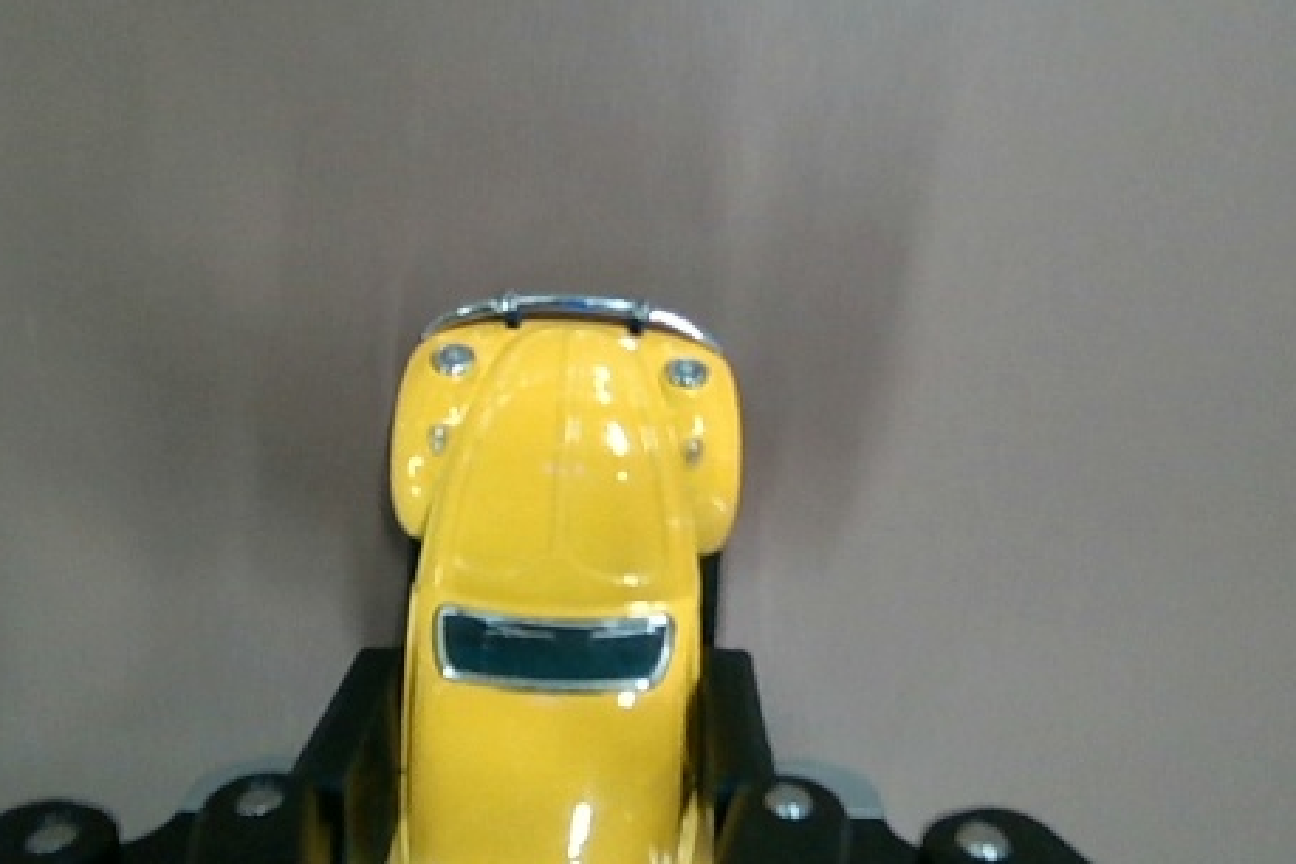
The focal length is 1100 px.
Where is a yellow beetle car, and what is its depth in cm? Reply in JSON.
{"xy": [563, 424], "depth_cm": 13.9}
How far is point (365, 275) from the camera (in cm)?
15.4
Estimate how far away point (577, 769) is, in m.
0.134
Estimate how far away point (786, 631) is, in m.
0.165
